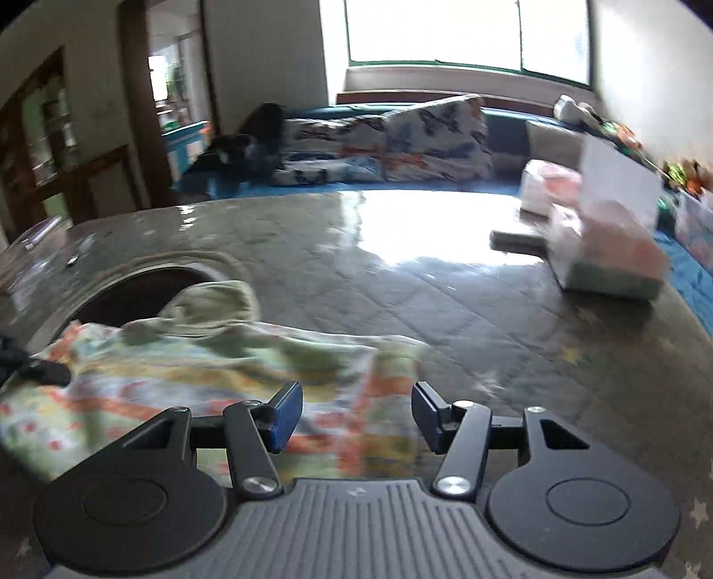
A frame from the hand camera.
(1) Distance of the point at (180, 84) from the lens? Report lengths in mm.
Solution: 2956 millimeters
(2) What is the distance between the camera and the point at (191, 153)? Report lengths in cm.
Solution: 294.6 centimeters
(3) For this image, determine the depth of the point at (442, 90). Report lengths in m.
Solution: 2.024 meters
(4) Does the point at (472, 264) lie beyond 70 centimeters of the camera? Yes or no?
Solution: No
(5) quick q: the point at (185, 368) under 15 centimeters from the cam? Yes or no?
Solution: No
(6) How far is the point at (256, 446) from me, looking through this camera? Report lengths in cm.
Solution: 7.3 centimeters
